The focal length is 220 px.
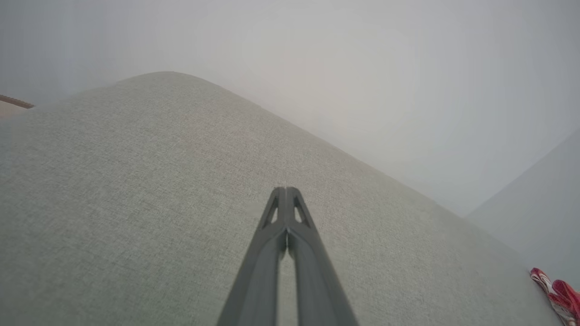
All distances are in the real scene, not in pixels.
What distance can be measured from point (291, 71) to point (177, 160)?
41.4cm

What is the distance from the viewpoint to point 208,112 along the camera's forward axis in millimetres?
362

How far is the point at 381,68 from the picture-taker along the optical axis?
21.52 inches

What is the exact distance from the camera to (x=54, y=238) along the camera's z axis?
0.507 feet

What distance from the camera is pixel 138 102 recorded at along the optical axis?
0.31 meters

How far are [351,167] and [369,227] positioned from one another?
13.7 centimetres

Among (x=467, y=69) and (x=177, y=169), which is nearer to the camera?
(x=177, y=169)

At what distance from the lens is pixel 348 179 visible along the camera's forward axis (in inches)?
14.78

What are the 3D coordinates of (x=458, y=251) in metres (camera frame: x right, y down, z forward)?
(0.272, 0.152, 0.344)

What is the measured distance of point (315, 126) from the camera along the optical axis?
2.102ft

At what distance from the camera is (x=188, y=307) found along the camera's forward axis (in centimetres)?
16.3

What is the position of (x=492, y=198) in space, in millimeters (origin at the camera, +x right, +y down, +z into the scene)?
(688, 142, 721)

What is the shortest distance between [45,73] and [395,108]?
3.354ft

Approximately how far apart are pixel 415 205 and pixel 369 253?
0.19 m

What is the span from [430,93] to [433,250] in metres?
0.42

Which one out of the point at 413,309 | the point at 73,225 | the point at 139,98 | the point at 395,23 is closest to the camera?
the point at 73,225

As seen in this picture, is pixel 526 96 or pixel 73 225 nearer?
pixel 73 225

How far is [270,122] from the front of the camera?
422mm

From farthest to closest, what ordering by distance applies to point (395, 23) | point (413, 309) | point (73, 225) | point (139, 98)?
point (395, 23)
point (139, 98)
point (413, 309)
point (73, 225)

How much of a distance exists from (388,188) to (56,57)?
959mm

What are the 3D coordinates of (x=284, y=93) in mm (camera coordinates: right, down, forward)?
(-11, -170, 603)

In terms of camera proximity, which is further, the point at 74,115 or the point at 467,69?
the point at 467,69

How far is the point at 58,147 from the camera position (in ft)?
0.67
